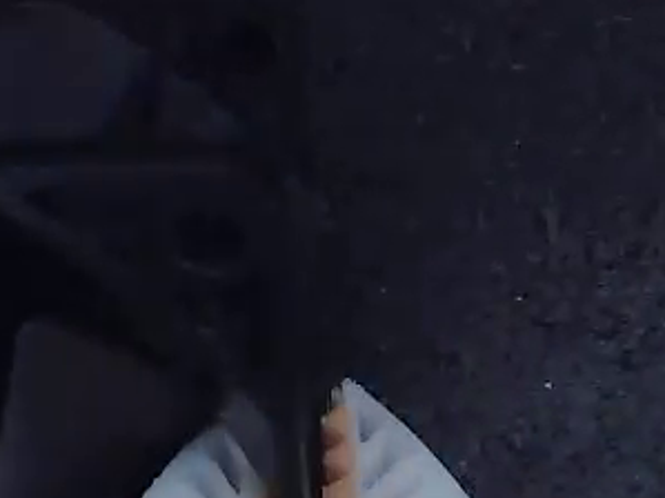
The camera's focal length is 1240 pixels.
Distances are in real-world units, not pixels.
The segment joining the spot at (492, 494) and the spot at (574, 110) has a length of 4.3 centimetres.
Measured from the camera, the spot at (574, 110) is 10.2 centimetres away.
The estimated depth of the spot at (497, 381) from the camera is 11.7 centimetres.
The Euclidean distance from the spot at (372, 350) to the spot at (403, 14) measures 3.3 centimetres.
